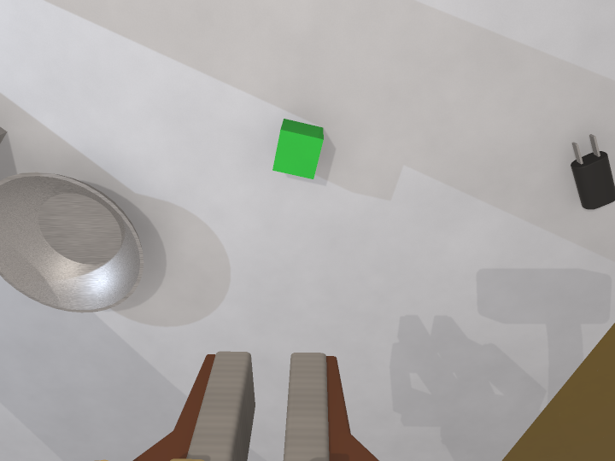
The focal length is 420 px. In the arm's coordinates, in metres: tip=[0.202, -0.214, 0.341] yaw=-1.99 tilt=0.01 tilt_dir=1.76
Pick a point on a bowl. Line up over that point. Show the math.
Bowl: pixel (67, 243)
Spot straight below the gripper: (304, 122)
Gap right in the image ≈ -0.214 m
Gap up in the image ≈ -0.111 m
Image right, in the arm's axes = (cos(yaw), sin(yaw)) = (cos(-1.99), sin(-1.99)) = (-0.407, -0.913)
Image up, in the arm's axes = (-sin(yaw), cos(yaw)) = (0.913, -0.407)
Move = gap right × image right + gap up × image up = -0.214 × (-0.407, -0.913) + (-0.111) × (0.913, -0.407) = (-0.014, 0.241) m
New position = tip + move = (0.202, -0.214) + (-0.014, 0.241) = (0.188, 0.027) m
Distance to move = √((-0.014)² + 0.241²) = 0.241 m
Lined up already (within 0.02 m)? 0.241 ≥ 0.02, so no
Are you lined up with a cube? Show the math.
Cube: pixel (298, 148)
Spot straight below the gripper: (304, 122)
Gap right in the image ≈ -0.004 m
Gap up in the image ≈ -0.011 m
Image right, in the arm's axes = (cos(yaw), sin(yaw)) = (cos(-1.99), sin(-1.99)) = (-0.407, -0.913)
Image up, in the arm's axes = (-sin(yaw), cos(yaw)) = (0.913, -0.407)
Move = gap right × image right + gap up × image up = -0.004 × (-0.407, -0.913) + (-0.011) × (0.913, -0.407) = (-0.008, 0.008) m
New position = tip + move = (0.202, -0.214) + (-0.008, 0.008) = (0.194, -0.206) m
Distance to move = √((-0.008)² + 0.008²) = 0.011 m
Lined up (within 0.02 m)? 0.011 < 0.02, so yes
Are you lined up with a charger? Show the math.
Charger: pixel (593, 177)
Spot straight below the gripper: (304, 122)
Gap right in the image ≈ 0.224 m
Gap up in the image ≈ -0.036 m
Image right, in the arm's axes = (cos(yaw), sin(yaw)) = (cos(-1.99), sin(-1.99)) = (-0.407, -0.913)
Image up, in the arm's axes = (-sin(yaw), cos(yaw)) = (0.913, -0.407)
Move = gap right × image right + gap up × image up = 0.224 × (-0.407, -0.913) + (-0.036) × (0.913, -0.407) = (-0.124, -0.190) m
New position = tip + move = (0.202, -0.214) + (-0.124, -0.190) = (0.078, -0.404) m
Distance to move = √((-0.124)² + (-0.190)²) = 0.227 m
Lined up (within 0.02 m)? 0.227 ≥ 0.02, so no
